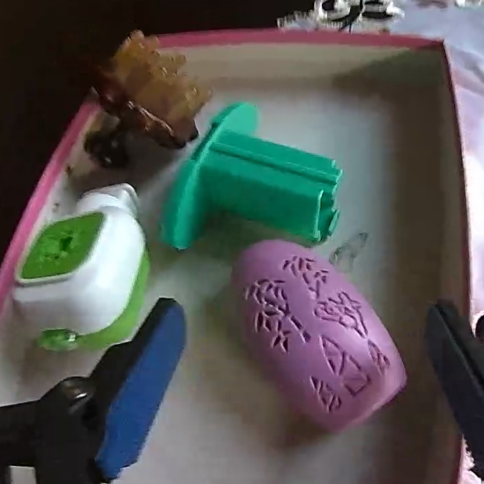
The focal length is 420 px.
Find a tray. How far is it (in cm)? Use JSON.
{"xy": [457, 194], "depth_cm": 15.1}
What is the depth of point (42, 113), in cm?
24.0
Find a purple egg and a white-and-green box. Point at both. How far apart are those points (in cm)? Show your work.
Purple egg: at (318, 340), depth ~ 12.1 cm
White-and-green box: at (83, 272), depth ~ 12.1 cm
Difference across the image ~ 7.8 cm
Depth difference = 12.1 - 12.1 = 0.0 cm
Straight-line distance = sqrt(difference across the image**2 + depth difference**2) = sqrt(7.8**2 + 0.0**2) = 7.8 cm
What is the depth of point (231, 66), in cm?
22.3
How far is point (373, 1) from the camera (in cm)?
26.5
